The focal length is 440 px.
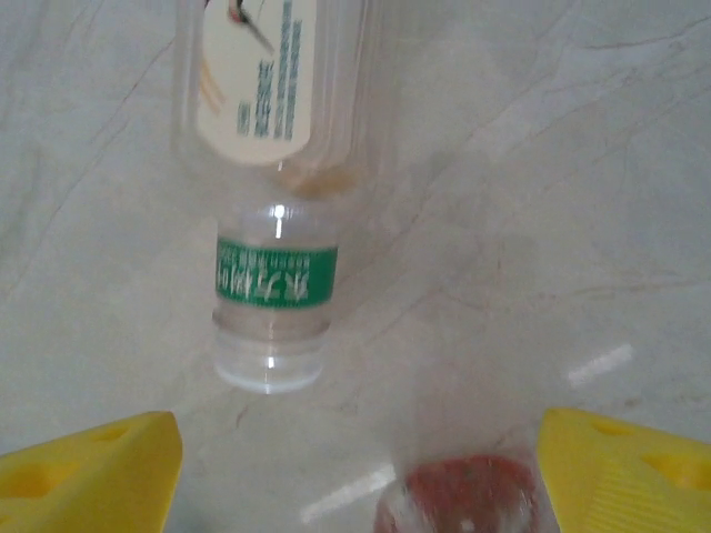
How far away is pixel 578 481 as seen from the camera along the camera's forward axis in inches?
3.08

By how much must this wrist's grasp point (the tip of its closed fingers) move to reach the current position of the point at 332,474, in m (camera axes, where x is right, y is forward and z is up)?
(-0.009, 0.104, -0.058)

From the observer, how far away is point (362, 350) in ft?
0.60

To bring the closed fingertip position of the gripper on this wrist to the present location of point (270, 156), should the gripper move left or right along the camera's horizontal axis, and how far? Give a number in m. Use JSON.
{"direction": "left", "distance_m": 0.022}

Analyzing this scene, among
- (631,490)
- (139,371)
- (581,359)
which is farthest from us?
(139,371)

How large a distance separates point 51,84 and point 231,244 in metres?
0.13

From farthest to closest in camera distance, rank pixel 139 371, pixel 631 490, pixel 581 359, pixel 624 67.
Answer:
1. pixel 139 371
2. pixel 581 359
3. pixel 624 67
4. pixel 631 490

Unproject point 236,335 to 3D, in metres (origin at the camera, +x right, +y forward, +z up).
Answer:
(-0.036, 0.139, -0.022)

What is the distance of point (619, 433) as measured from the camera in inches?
3.02

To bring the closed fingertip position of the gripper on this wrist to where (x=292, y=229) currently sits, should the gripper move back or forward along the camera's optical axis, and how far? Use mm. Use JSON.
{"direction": "forward", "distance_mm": 36}

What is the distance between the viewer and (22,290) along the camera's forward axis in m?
0.21

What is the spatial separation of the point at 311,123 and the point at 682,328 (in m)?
0.15

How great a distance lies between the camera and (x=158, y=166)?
7.25 inches

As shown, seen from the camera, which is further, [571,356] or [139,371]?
[139,371]

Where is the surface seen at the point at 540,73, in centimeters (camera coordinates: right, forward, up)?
(6.5, 14.9, 6.7)

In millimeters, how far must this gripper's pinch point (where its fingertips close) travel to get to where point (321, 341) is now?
55

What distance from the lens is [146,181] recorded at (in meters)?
0.19

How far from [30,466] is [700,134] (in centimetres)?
19.8

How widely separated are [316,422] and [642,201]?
0.507 feet

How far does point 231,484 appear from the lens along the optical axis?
8.23 inches

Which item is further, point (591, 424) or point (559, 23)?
point (559, 23)

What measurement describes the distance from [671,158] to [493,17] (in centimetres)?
7.7

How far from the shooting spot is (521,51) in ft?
0.49

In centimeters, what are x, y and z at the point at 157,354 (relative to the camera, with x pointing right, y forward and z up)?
(-9.0, 20.3, -4.1)

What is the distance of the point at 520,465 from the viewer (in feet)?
0.58

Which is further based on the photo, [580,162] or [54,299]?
[54,299]

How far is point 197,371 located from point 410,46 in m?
0.16
